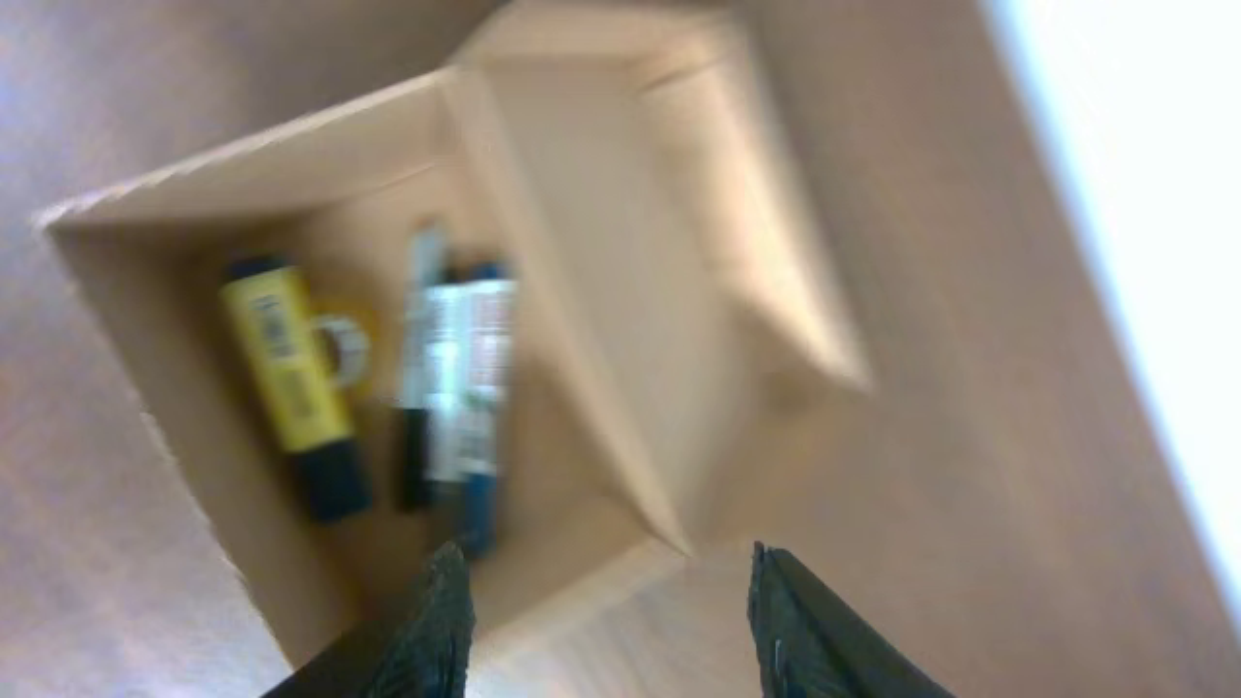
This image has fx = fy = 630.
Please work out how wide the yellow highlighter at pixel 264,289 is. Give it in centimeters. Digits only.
2.8
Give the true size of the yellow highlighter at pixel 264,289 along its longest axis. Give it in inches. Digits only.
4.6
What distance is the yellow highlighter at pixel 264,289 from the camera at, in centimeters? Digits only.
26.0
